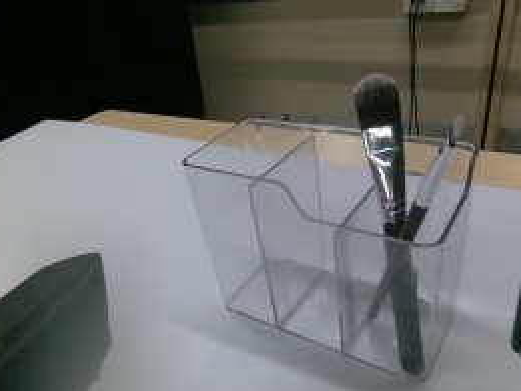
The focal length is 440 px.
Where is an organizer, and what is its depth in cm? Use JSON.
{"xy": [299, 247], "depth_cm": 20.0}
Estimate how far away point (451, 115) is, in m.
1.398
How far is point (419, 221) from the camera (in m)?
0.180
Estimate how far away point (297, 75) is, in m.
1.573
